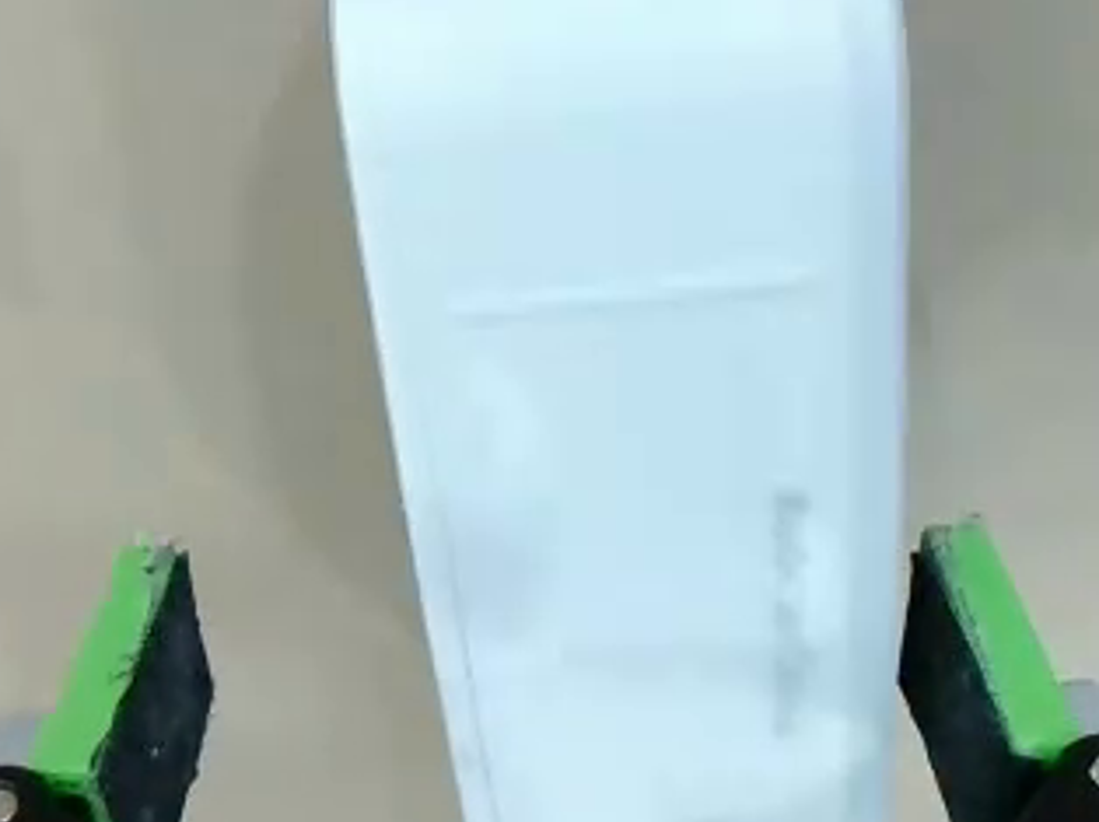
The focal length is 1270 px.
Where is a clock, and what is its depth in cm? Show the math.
Location: (631, 421)
Edges: (394, 442), (903, 403)
Apparent size = √((903 - 394)² + (442 - 403)²) = 510 px
True size ≈ 4.7 cm
Depth = focal length × true size / apparent size = 1270 × 4.7 / 510 = 11.7 cm
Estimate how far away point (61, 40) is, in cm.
16.4
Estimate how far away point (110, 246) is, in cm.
17.4
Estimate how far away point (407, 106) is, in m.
0.100
